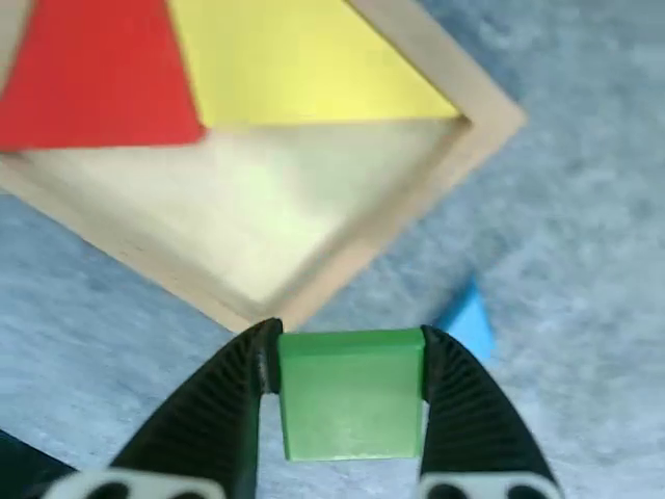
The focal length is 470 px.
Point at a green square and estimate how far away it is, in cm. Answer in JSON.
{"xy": [349, 397], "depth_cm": 11.1}
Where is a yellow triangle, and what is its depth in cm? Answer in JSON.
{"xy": [268, 61], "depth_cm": 11.9}
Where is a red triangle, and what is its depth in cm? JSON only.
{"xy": [98, 78], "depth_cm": 12.5}
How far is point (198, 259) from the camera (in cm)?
16.3
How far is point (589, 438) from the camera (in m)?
0.198
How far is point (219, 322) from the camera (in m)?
0.172
